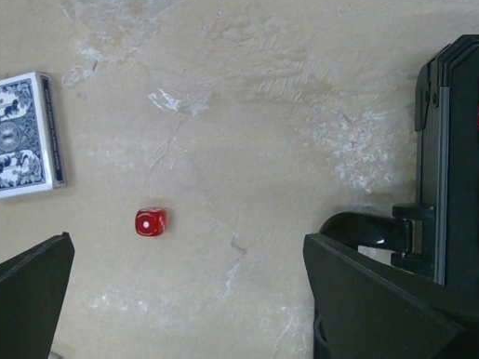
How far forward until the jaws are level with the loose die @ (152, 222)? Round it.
I'd say 9 centimetres.
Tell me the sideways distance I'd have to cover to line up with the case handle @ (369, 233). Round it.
From here, 10 centimetres to the right.
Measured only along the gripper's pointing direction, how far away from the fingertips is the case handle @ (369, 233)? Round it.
5 centimetres from the fingertips.
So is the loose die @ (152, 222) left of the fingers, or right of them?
That's left.
